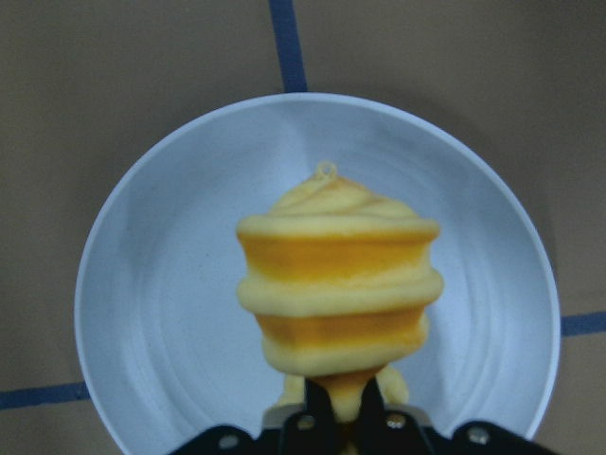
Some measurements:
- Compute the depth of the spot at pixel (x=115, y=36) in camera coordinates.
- 193 millimeters
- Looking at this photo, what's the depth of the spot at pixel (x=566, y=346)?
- 201 millimeters
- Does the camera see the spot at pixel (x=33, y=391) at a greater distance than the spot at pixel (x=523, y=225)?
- yes
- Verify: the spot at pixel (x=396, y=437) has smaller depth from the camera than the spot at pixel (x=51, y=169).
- yes
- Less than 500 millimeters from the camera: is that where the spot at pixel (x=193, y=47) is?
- yes
